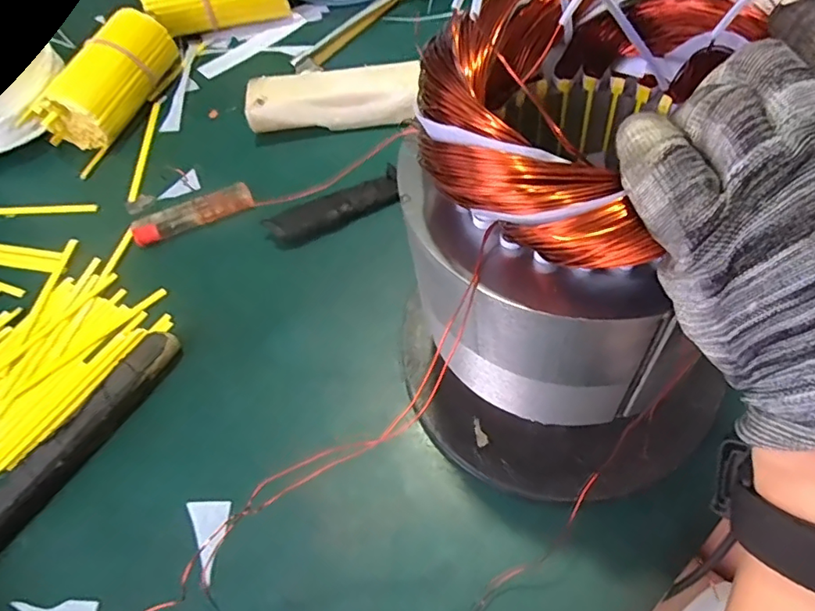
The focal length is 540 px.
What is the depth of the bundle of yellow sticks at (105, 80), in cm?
44.3
